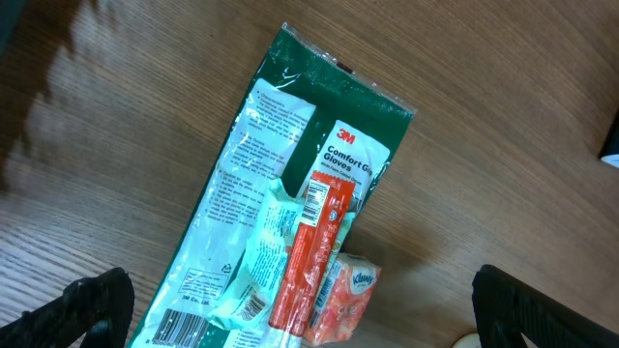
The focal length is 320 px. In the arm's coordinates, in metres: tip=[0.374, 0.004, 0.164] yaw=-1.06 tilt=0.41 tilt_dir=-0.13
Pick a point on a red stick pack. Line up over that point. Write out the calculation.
Red stick pack: pixel (330, 189)
Going straight down, the gripper lands at: (257, 192)
Gap right in the image ≈ 0.050 m
Gap up in the image ≈ 0.007 m
Image right, in the arm's axes = (cos(yaw), sin(yaw)) = (cos(-1.06), sin(-1.06)) = (0.489, -0.872)
Image up, in the arm's axes = (-sin(yaw), cos(yaw)) = (0.872, 0.489)
Move = gap right × image right + gap up × image up = 0.050 × (0.489, -0.872) + 0.007 × (0.872, 0.489) = (0.031, -0.040) m
New position = tip + move = (0.374, 0.004) + (0.031, -0.040) = (0.405, -0.036) m
Distance to move = √(0.031² + (-0.040)²) = 0.051 m
Lined up before the move (within 0.02 m)? 0.051 ≥ 0.02, so no
